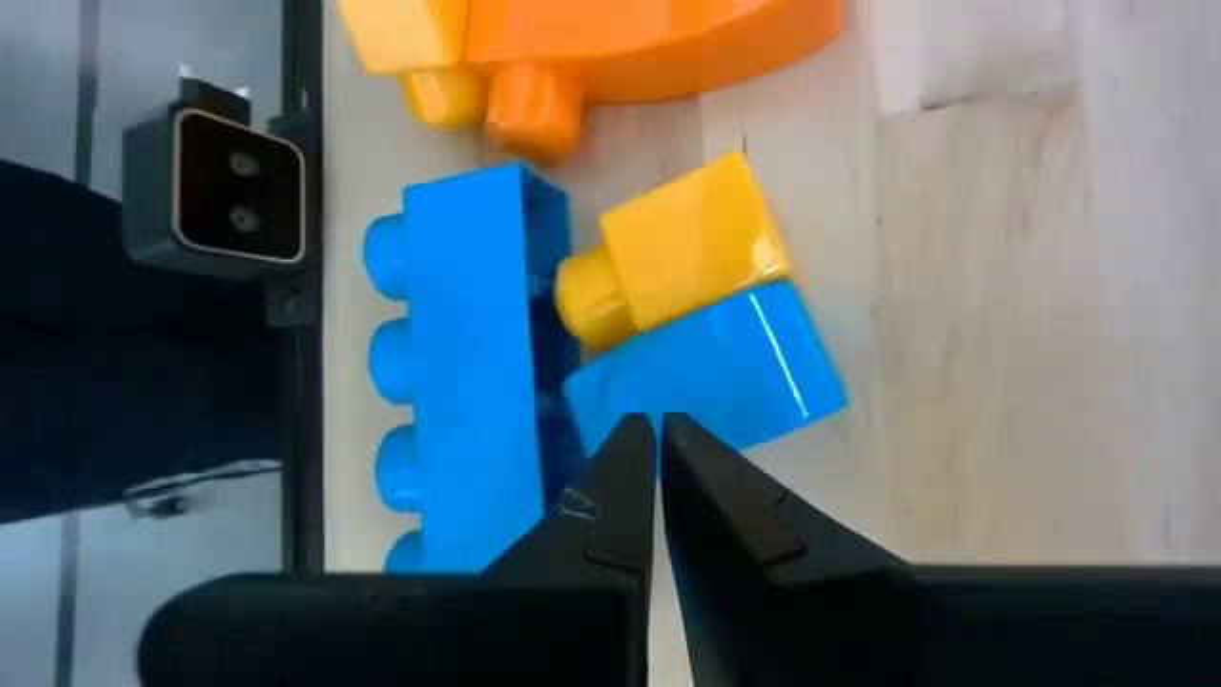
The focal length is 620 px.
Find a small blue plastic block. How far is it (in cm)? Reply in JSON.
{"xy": [731, 365], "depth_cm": 13.0}
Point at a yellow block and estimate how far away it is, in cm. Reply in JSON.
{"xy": [693, 247], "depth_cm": 14.4}
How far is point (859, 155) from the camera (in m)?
0.161
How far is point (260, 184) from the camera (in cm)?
20.0
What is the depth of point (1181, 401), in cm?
13.4
